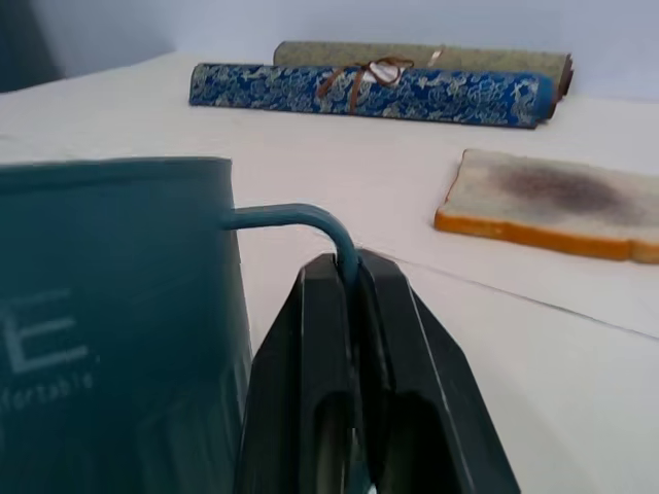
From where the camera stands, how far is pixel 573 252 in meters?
0.230

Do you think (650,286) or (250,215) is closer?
(250,215)

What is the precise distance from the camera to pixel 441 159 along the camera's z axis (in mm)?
346

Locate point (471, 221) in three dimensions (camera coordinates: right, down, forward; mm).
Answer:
(89, -15, 245)

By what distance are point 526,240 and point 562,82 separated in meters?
0.329

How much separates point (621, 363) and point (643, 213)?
130 mm

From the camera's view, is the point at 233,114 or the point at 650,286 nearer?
the point at 650,286

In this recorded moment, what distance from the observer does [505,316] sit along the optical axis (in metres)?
0.186

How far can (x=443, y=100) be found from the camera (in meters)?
0.422

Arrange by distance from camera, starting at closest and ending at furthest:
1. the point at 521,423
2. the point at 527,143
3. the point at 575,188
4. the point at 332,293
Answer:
1. the point at 332,293
2. the point at 521,423
3. the point at 575,188
4. the point at 527,143

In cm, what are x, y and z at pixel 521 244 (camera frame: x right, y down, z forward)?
(11.6, -0.1, 23.8)

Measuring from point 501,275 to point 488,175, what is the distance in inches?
4.16

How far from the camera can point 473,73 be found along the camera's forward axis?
42.3 cm

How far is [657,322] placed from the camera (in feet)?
0.592

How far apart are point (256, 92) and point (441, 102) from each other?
0.212m

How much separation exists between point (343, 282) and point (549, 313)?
0.150 meters

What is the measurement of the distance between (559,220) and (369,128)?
0.755ft

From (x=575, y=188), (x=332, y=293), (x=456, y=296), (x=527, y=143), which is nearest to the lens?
(x=332, y=293)

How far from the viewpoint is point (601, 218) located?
24.0cm

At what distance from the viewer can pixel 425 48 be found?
1.724ft

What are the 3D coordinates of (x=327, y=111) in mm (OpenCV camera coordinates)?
(5, -152, 459)

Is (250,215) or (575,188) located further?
(575,188)

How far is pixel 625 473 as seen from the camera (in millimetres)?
126
